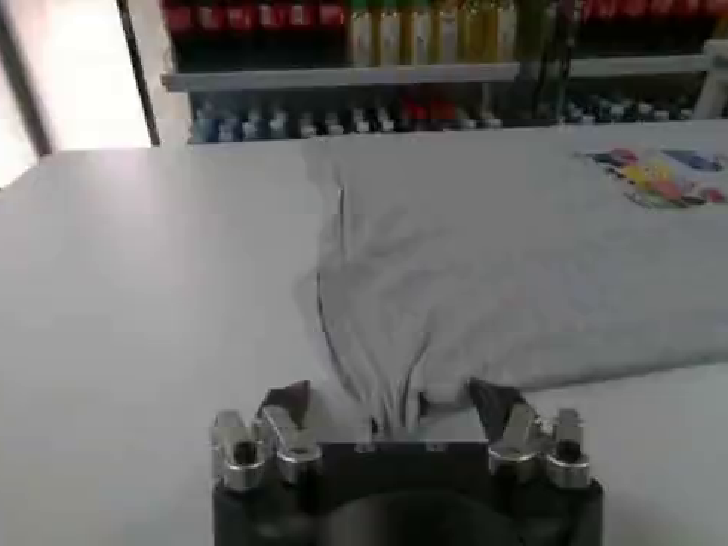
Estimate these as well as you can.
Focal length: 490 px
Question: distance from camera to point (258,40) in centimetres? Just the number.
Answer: 117.7

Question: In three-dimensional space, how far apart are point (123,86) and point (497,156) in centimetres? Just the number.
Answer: 173.1

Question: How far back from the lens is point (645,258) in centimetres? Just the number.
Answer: 32.4

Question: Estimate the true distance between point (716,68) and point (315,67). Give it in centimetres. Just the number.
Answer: 93.2

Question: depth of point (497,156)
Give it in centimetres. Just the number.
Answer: 48.8

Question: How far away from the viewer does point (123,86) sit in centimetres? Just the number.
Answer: 177.7

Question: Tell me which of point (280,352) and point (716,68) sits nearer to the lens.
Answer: point (280,352)

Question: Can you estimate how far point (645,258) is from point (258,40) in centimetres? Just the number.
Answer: 110.5

